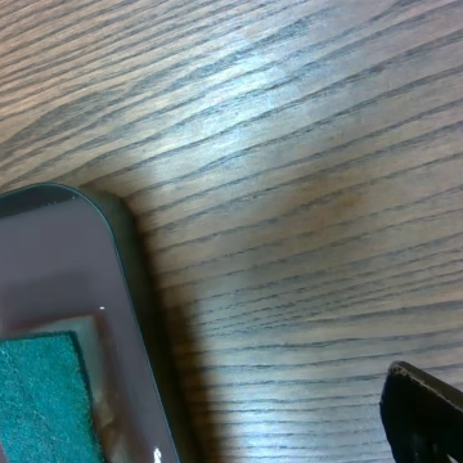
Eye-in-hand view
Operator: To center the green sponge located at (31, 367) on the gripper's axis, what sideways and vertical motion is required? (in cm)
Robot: Left by 6 cm, down by 6 cm.
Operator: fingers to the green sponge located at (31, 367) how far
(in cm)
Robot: 11 cm.
